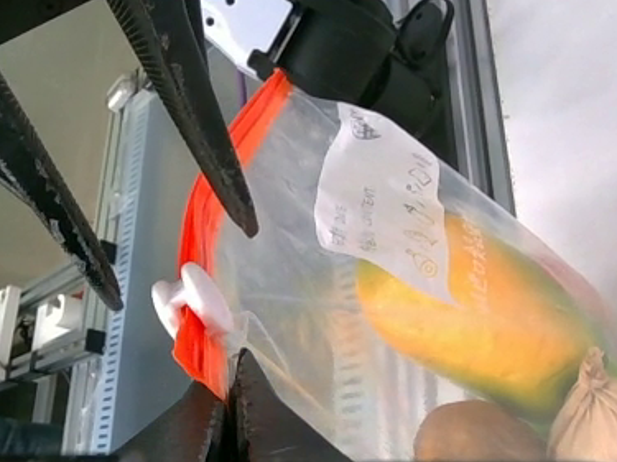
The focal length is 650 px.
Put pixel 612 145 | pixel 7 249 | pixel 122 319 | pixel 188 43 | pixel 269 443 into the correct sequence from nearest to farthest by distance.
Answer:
pixel 269 443 → pixel 188 43 → pixel 612 145 → pixel 122 319 → pixel 7 249

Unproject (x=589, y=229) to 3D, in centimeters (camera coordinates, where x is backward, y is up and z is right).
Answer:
(-40.0, 0.0, 16.4)

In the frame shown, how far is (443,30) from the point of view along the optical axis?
1.676 feet

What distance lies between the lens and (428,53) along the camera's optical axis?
51.1cm

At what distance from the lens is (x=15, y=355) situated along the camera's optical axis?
2.936 feet

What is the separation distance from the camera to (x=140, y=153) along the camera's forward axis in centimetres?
84.8

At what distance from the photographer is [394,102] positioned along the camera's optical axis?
0.468 metres

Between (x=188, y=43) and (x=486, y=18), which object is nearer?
(x=188, y=43)

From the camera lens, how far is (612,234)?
390 millimetres

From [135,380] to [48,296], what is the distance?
0.273m

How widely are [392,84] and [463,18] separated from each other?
0.103 meters

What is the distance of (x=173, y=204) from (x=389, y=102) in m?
0.371

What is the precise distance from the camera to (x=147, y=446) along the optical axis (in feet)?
0.273

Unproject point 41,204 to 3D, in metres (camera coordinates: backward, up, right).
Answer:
(-0.120, 0.005, -0.052)

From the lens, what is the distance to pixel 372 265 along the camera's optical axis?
21.3cm

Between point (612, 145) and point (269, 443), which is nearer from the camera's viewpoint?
point (269, 443)

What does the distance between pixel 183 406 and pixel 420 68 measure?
1.457 ft
